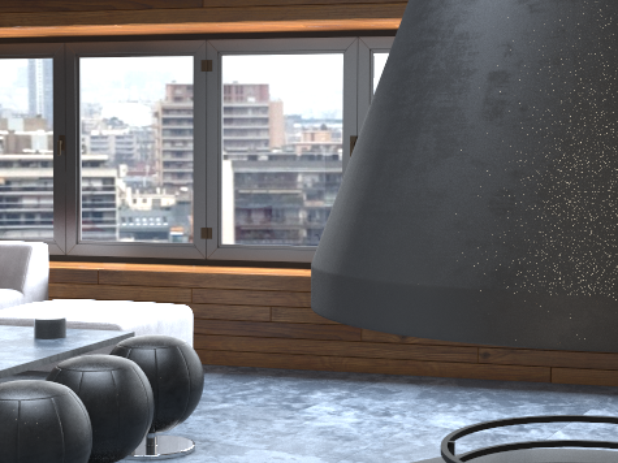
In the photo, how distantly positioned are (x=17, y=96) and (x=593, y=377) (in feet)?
13.3

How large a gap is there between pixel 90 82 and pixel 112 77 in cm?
16

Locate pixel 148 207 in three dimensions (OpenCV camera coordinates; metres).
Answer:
(-0.99, -0.15, 7.30)

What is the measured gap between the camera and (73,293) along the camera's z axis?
696cm

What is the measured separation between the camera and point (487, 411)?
538 centimetres

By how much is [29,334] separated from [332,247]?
3.01 m

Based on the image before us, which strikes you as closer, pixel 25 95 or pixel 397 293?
pixel 397 293

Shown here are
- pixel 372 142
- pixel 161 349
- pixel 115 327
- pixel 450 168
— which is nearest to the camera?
pixel 450 168

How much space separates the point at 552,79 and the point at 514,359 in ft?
14.5

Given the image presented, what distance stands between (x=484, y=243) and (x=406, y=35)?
1.72 feet

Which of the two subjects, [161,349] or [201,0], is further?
[201,0]

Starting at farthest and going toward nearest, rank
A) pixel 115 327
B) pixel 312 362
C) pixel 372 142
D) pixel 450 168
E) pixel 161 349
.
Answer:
pixel 312 362, pixel 115 327, pixel 161 349, pixel 372 142, pixel 450 168

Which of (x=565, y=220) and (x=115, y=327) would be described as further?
(x=115, y=327)

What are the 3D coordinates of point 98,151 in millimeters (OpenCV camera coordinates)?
(-1323, -505, 7393)

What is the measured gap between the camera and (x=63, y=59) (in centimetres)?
742

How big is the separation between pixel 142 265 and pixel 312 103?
1443mm

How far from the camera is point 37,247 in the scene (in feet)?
22.4

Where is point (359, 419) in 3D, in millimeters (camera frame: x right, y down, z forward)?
(231, 852, 5227)

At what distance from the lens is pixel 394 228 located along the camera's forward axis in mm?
1996

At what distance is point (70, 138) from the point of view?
7426mm

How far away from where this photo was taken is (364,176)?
2143 millimetres

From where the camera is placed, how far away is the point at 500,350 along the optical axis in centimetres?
618

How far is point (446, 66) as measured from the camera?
2029 millimetres
